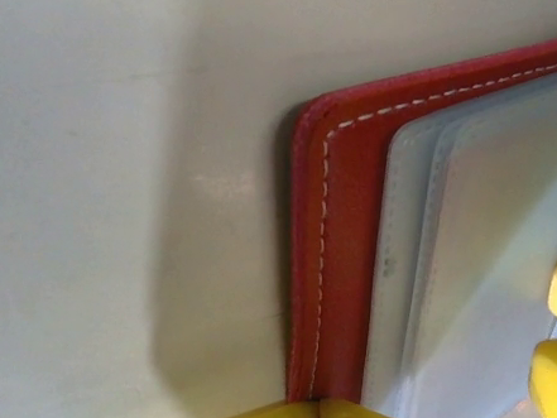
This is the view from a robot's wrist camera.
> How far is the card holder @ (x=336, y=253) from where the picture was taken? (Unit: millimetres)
The camera is 71 mm from the card holder @ (x=336, y=253).
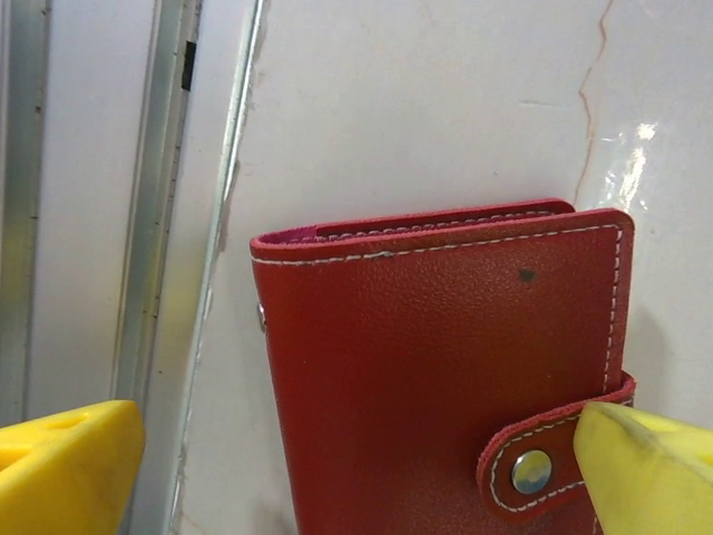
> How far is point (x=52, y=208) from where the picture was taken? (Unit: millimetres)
The camera is 97 mm from point (x=52, y=208).
